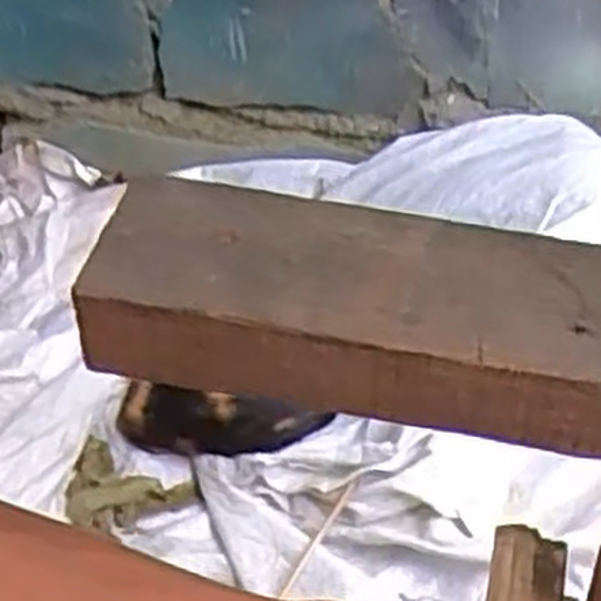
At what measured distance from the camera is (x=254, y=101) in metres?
1.177

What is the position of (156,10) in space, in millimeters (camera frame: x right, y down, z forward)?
(-155, -316, 1125)

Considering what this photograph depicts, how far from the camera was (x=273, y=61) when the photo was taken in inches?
44.87

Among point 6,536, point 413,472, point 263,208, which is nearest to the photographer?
point 263,208

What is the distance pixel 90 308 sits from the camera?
0.297m

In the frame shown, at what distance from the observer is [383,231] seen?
0.308 m

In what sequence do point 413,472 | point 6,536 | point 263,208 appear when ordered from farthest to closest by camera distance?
1. point 413,472
2. point 6,536
3. point 263,208

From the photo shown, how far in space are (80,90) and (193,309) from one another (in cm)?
99.3

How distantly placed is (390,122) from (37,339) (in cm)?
44.5

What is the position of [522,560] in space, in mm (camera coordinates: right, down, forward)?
(88, 102, 401)

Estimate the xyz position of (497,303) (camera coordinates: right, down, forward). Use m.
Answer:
(0.057, 0.001, 0.291)

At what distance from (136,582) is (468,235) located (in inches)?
7.01

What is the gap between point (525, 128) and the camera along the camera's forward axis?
41.48 inches

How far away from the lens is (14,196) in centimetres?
128.9

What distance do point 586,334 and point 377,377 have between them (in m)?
0.060

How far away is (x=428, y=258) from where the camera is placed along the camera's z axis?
0.301 metres

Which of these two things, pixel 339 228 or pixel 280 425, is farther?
pixel 280 425

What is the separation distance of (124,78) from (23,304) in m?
0.282

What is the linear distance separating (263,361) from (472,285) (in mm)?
64

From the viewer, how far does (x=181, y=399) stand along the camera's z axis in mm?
958

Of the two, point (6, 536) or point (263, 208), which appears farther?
point (6, 536)

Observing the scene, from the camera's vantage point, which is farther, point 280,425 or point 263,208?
point 280,425

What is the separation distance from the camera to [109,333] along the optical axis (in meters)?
0.301
